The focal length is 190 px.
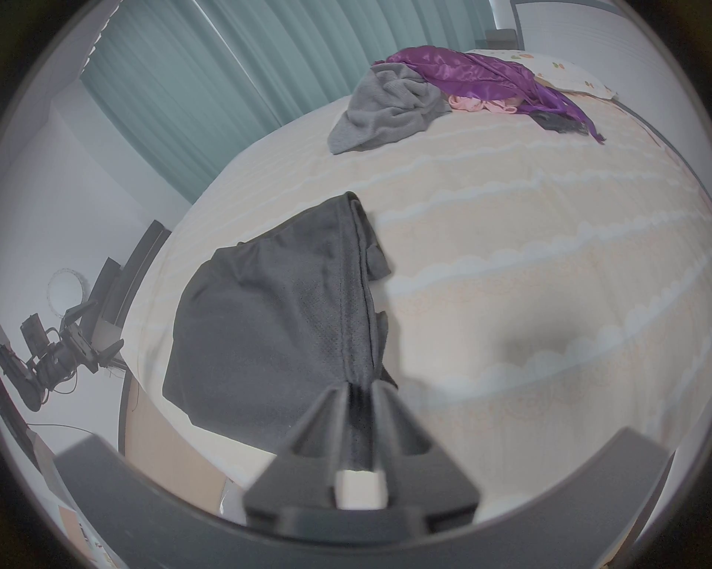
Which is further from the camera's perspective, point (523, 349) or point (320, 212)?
point (320, 212)

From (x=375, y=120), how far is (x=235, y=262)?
285mm

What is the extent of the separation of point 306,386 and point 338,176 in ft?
0.88

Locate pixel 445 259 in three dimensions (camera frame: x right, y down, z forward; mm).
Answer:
(68, -19, 135)

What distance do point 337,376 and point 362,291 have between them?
0.07m

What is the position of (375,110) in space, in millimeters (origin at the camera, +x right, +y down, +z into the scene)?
(32, -273, 235)

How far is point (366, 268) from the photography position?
166 millimetres

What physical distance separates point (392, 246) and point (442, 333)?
0.08 meters

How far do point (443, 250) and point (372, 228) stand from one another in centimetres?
7.1

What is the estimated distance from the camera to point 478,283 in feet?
0.38

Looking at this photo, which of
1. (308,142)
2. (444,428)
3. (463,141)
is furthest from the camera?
(308,142)

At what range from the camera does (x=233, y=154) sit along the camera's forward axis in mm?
1389

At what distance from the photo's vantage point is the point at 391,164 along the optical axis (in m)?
0.22

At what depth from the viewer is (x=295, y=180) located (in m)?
0.31

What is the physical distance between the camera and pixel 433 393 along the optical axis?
0.10m

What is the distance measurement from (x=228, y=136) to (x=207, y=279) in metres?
1.84

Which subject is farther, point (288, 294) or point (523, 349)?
point (288, 294)

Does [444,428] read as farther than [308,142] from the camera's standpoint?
No

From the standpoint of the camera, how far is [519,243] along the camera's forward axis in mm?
116

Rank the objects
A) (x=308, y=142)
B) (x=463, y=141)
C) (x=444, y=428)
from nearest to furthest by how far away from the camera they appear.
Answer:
1. (x=444, y=428)
2. (x=463, y=141)
3. (x=308, y=142)

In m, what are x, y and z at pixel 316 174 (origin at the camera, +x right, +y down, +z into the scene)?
(-0.064, -0.183, 0.289)

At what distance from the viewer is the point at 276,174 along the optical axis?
0.39m

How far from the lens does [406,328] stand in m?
0.12
